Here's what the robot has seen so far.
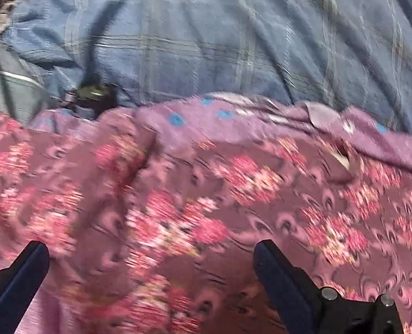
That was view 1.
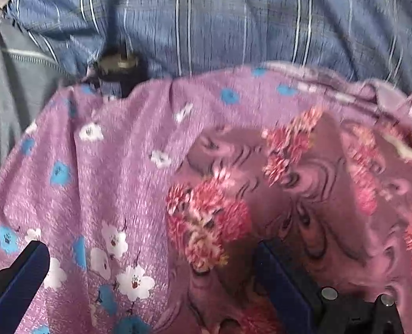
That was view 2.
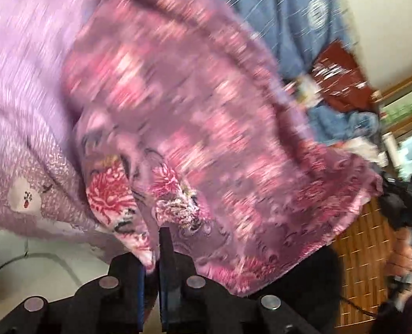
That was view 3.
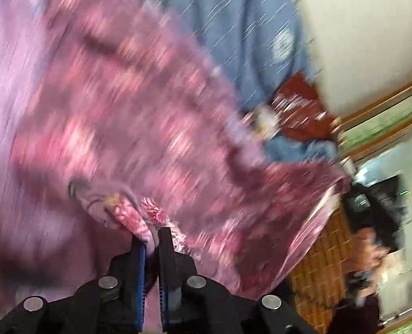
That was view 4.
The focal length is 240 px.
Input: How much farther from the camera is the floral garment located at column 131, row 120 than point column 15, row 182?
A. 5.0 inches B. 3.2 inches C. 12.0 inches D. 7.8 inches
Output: A
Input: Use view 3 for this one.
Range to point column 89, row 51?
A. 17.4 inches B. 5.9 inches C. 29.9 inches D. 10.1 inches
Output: B
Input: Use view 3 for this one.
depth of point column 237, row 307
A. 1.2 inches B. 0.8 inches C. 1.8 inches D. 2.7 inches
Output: D
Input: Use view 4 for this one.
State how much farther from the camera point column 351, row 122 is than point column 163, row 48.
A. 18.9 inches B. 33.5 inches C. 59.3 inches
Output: C
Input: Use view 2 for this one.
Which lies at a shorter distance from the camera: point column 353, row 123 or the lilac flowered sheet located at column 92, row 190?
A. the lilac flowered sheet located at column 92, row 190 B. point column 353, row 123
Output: A
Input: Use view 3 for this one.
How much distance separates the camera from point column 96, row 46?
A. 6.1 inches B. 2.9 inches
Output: A
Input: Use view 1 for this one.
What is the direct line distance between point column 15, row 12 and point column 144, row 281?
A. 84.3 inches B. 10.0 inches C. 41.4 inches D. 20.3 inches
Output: D
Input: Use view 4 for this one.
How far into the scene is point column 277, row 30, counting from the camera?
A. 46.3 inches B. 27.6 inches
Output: B
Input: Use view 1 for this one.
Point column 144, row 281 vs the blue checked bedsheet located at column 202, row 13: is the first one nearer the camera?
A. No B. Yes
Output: B
